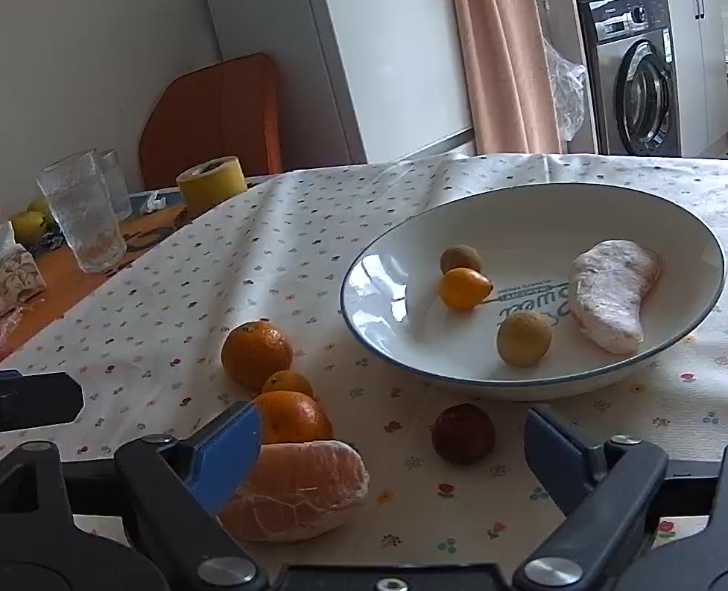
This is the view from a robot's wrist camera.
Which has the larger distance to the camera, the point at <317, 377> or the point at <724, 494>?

The point at <317, 377>

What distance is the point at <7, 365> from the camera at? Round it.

Around 40 centimetres

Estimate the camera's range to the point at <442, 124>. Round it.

Around 122 centimetres

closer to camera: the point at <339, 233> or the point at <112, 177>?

The point at <339, 233>

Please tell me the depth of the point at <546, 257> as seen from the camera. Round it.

Around 33 centimetres

